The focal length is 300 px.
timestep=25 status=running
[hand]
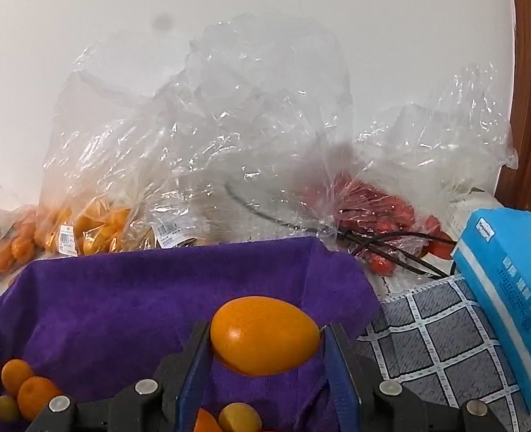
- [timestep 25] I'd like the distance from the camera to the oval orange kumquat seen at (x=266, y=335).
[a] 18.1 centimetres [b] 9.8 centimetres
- [b] 9.8 centimetres
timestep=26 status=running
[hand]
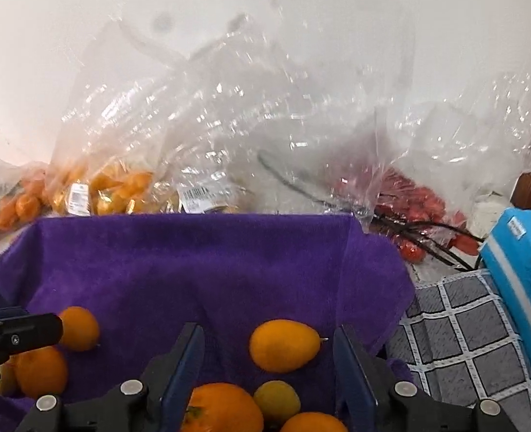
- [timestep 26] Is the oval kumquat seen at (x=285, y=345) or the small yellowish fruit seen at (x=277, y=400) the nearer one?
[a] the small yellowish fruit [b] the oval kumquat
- [a] the small yellowish fruit
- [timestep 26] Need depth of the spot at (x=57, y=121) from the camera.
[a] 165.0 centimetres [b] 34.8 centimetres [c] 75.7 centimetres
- [b] 34.8 centimetres
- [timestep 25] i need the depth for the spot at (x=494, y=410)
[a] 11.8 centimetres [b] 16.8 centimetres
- [a] 11.8 centimetres
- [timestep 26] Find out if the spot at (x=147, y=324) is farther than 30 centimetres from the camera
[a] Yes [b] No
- [b] No
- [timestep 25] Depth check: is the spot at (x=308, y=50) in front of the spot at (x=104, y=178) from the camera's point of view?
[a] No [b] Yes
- [b] Yes
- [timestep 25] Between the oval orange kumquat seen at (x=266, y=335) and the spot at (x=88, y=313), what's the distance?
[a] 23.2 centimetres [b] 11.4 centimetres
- [a] 23.2 centimetres
